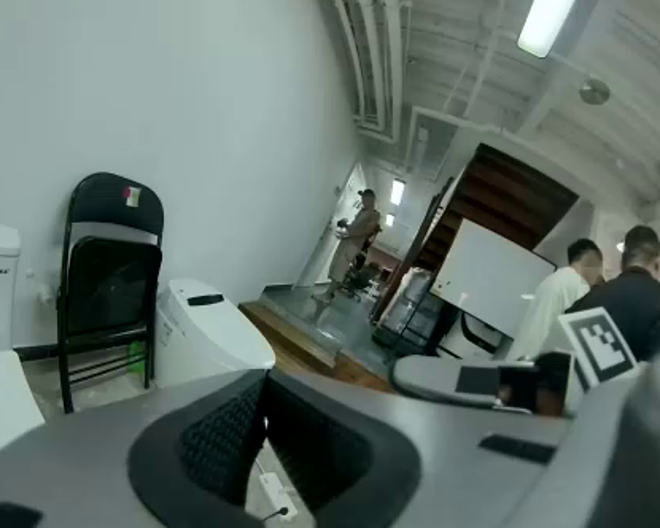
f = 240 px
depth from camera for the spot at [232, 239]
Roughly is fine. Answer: 160 centimetres
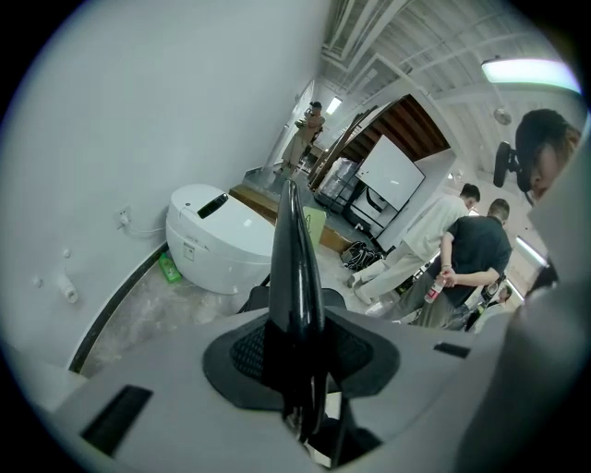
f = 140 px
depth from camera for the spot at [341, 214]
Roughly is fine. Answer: 305 centimetres
